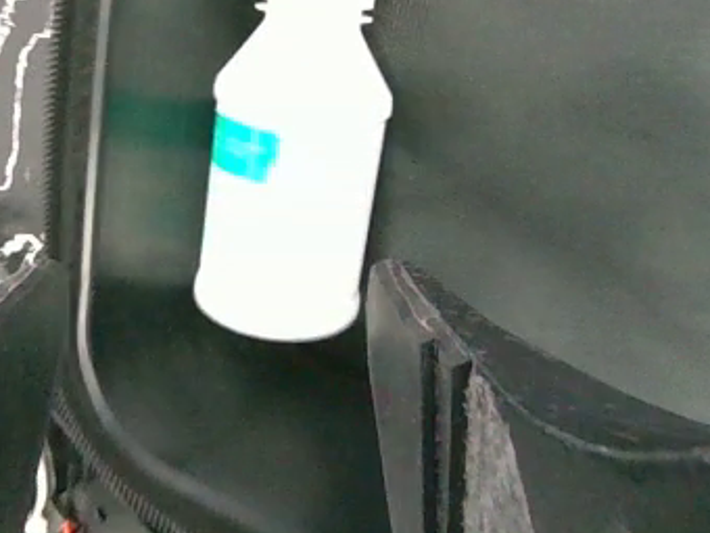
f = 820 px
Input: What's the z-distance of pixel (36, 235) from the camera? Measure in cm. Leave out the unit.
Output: 31.7
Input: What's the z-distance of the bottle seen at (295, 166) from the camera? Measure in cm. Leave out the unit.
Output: 19.8
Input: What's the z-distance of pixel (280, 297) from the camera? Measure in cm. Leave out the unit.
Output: 21.2
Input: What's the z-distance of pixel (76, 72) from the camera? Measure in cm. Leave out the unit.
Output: 17.6
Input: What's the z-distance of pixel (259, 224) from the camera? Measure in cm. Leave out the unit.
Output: 20.6
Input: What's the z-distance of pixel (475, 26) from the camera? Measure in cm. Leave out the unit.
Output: 21.6
